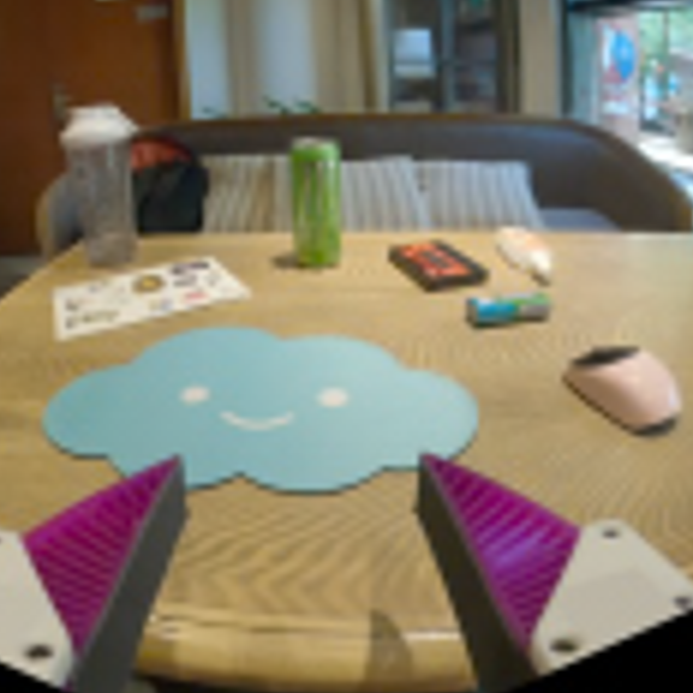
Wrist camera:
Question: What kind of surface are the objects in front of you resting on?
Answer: A light wooden tabletop

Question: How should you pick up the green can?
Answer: Grip it gently around its sides and keep it upright, in case it is open or full.

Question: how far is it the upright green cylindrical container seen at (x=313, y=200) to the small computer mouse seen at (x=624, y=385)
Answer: 398 mm

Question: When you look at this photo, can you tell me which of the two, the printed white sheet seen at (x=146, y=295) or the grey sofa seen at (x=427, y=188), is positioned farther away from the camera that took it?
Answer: the grey sofa

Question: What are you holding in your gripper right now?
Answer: I'm not holding anything; my gripper's jaws are open and empty.

